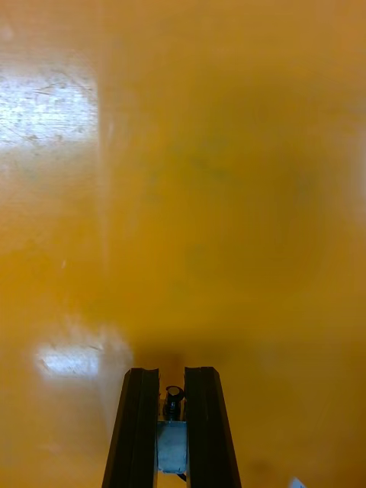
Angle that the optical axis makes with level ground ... 72 degrees
